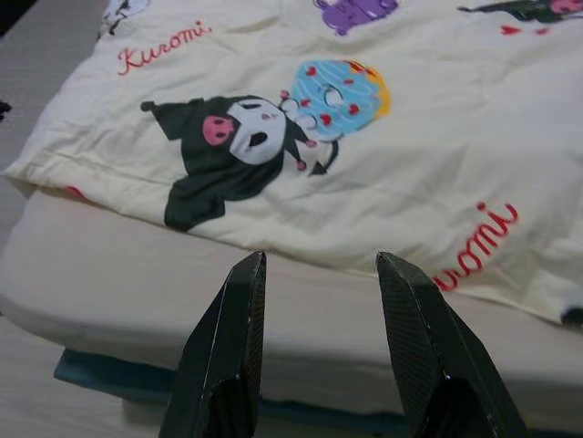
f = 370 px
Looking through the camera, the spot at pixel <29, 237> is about 439 mm away.
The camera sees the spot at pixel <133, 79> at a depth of 492 mm.
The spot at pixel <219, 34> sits 516 mm from the camera.
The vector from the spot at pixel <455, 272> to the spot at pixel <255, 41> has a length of 382 mm.
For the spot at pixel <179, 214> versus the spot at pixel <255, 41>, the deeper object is the spot at pixel <255, 41>.
